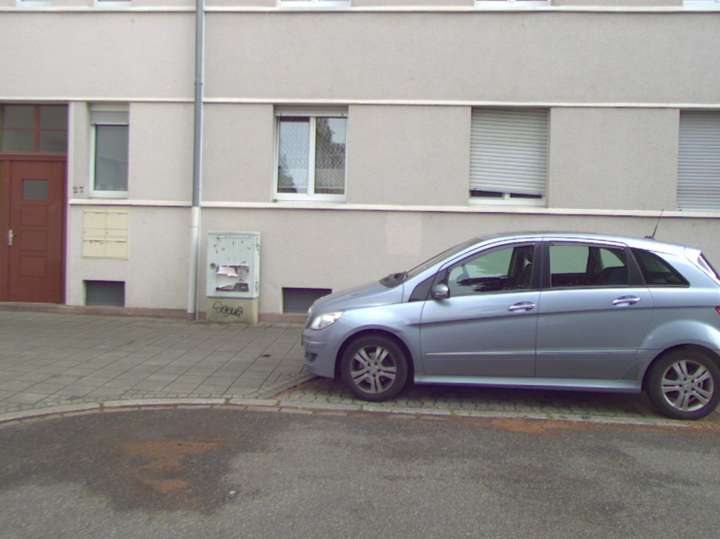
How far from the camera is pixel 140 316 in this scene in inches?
389

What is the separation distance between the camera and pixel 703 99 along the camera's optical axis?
942cm

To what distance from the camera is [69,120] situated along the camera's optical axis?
988cm

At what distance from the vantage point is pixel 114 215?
9.92 metres

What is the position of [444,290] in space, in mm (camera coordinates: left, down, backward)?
(-763, 176, -5624)

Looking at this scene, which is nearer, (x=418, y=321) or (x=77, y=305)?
(x=418, y=321)

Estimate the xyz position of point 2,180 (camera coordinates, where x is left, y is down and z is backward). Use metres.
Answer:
(5.95, -1.43, -10.19)

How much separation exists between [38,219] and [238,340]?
15.1ft

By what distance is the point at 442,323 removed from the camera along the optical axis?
573cm

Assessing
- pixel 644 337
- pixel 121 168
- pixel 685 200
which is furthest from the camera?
pixel 121 168

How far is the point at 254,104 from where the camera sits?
31.8 ft

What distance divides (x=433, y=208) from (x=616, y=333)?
4450 millimetres

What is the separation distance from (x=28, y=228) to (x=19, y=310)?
1.31 metres

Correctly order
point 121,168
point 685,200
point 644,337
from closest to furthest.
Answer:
point 644,337
point 685,200
point 121,168

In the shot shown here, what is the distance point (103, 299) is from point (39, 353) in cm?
319

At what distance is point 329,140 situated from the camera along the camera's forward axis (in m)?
10.2

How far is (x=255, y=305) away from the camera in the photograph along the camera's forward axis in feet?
31.0

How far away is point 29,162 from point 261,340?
530cm

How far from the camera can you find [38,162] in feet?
33.3

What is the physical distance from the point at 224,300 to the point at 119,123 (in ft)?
11.1

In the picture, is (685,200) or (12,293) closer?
(685,200)

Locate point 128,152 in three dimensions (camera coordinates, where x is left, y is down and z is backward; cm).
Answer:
(371, -181, -983)

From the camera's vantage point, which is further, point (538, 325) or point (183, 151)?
point (183, 151)
